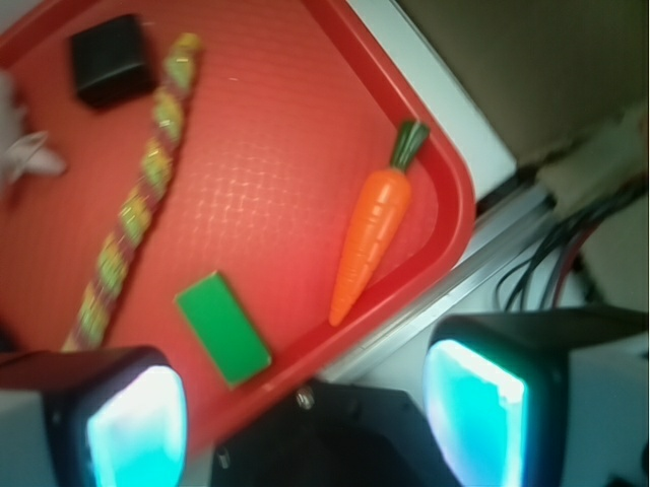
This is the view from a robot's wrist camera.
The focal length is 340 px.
Find the distance between the spot at pixel (402,40) and the carrot at (372,236).
approx 0.145 metres
Find the distance between the spot at pixel (481,198) and the spot at pixel (19,207).
approx 0.301 metres
Find the distance between the spot at pixel (284,179) and the spot at pixel (120,270).
approx 0.112 metres
